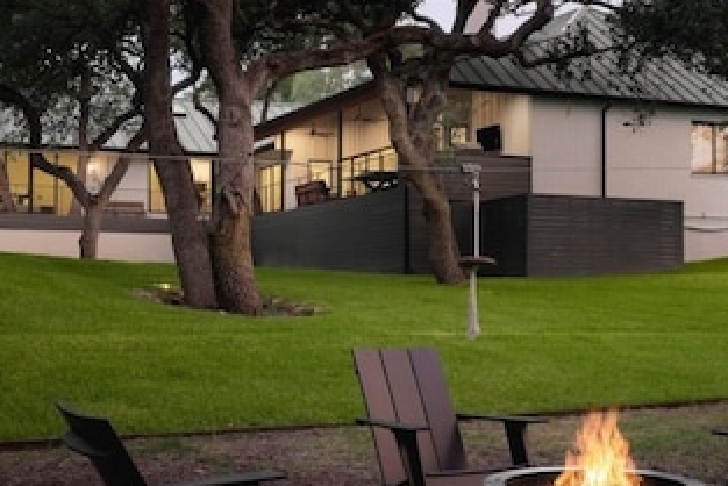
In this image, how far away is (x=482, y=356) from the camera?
13366mm

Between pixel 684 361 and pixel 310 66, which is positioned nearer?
pixel 684 361

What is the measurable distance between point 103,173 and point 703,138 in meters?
19.6

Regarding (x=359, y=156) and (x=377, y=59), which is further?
(x=359, y=156)

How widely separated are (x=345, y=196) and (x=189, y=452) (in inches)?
933

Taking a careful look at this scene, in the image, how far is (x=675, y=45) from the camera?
72.3 ft

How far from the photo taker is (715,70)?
2379cm

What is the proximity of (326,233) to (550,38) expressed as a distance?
27.1 ft

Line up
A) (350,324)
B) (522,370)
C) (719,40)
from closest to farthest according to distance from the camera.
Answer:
(522,370) < (350,324) < (719,40)

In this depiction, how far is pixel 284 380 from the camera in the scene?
11753 millimetres

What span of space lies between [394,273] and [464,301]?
8080 mm

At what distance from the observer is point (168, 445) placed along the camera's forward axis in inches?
356

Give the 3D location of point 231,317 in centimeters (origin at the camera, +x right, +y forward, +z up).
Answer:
(-188, 1619, -106)

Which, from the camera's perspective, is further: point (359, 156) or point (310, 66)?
point (359, 156)

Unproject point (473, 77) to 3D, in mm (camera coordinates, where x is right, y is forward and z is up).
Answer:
(2779, 29022, 4181)

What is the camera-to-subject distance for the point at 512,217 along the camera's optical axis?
91.1ft

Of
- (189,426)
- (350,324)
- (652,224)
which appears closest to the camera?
(189,426)

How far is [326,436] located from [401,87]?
610 inches

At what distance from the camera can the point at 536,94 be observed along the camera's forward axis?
1167 inches

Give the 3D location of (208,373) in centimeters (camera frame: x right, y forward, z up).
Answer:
(-163, 1195, -137)

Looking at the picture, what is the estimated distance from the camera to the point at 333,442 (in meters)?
9.16

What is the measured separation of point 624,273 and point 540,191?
10.5 feet

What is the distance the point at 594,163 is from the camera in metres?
30.6
